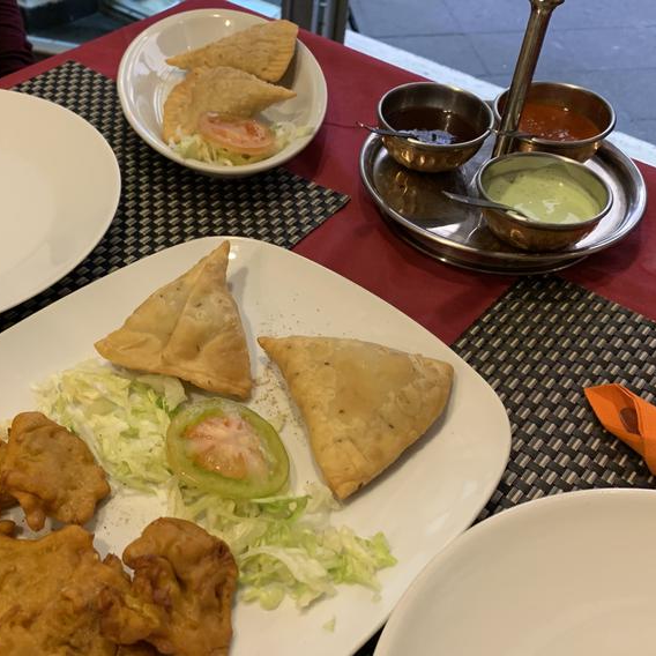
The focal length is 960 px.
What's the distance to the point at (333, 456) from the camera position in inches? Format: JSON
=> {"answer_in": 20.1}
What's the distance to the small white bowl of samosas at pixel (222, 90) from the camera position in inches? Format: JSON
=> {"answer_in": 28.5}
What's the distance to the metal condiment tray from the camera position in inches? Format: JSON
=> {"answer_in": 25.5}
